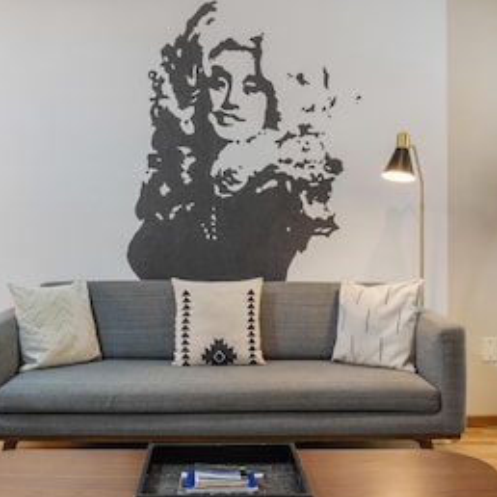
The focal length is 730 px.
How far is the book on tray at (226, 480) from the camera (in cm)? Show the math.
Endpoints: (180, 478), (262, 478)
Actual span: about 21.2 cm
Span in pixels = 262 - 180 = 82 px
Distance from the camera = focal length * actual span / span in pixels = 730 * 21.2 / 82 = 188.7 cm
